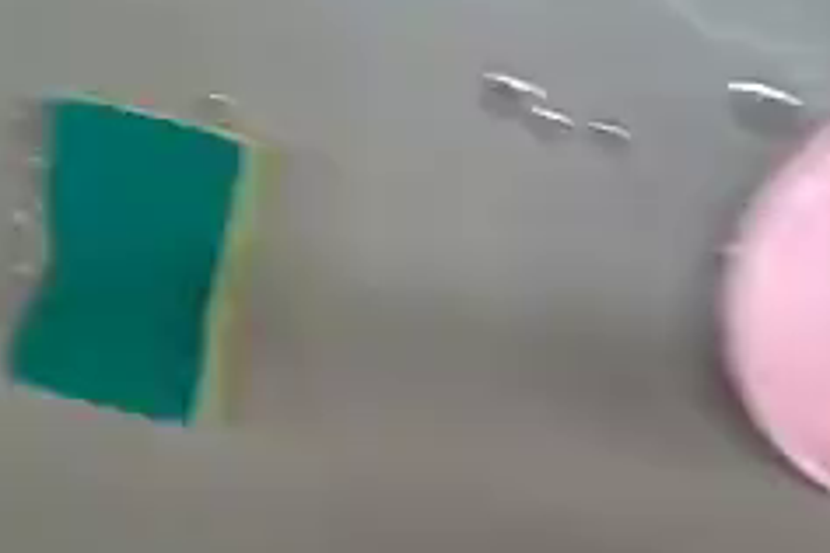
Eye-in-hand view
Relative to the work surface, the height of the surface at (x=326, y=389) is 0 mm.
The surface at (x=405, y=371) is 0 mm above the work surface.
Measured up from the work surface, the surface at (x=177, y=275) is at 17 mm.
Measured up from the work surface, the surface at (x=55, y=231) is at 16 mm.
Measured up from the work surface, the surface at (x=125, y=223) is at 17 mm.
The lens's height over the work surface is 489 mm.
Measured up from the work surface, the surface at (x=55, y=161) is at 15 mm.
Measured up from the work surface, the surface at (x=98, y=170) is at 16 mm.
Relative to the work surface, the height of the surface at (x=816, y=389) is 28 mm.
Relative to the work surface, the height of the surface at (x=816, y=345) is 23 mm.
